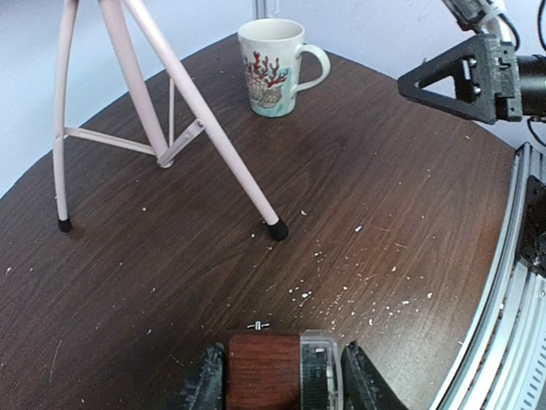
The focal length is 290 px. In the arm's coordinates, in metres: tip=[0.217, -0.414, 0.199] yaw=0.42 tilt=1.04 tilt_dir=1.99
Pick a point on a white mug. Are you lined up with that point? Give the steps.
White mug: pixel (271, 42)
Where the gripper would land if it went straight down: (283, 360)
Error right in the image ~ -0.017 m
Error up in the image ~ 0.352 m
Image right, in the arm's axes = (cos(yaw), sin(yaw)) = (cos(0.42), sin(0.42)) = (0.913, 0.408)
Image up, in the arm's axes = (-sin(yaw), cos(yaw)) = (-0.408, 0.913)
Move = error right * image right + error up * image up = -0.017 * (0.913, 0.408) + 0.352 * (-0.408, 0.913) = (-0.159, 0.314) m
New position = tip + move = (0.217, -0.414) + (-0.159, 0.314) = (0.058, -0.100) m
Distance to move = sqrt((-0.159)**2 + 0.314**2) = 0.352 m
Lined up (within 0.02 m)? 0.352 >= 0.02, so no
